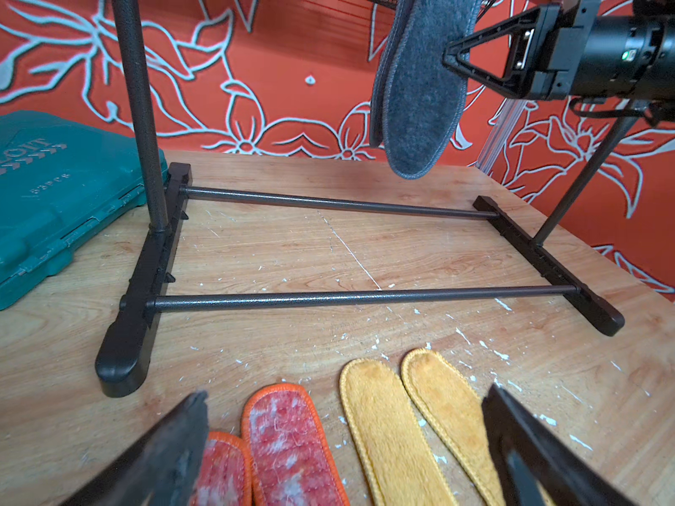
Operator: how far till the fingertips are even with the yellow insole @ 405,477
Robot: about 4.9 cm
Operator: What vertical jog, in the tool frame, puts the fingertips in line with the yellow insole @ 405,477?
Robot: down 14.5 cm
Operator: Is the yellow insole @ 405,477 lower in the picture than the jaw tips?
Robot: yes
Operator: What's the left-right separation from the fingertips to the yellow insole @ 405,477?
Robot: right 5.0 cm
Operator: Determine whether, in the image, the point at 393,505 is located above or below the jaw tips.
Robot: below
